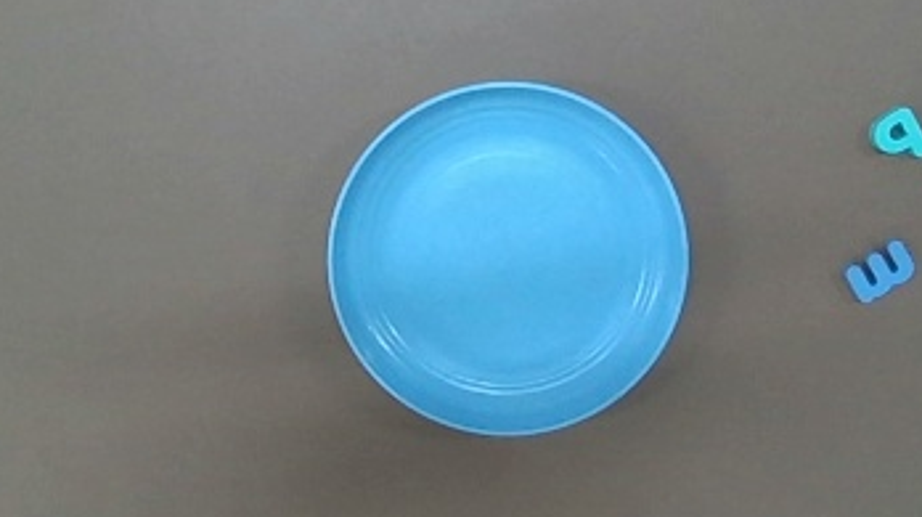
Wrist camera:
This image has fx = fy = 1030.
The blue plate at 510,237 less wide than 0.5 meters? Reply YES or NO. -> YES
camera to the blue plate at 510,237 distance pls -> around 22.9 inches
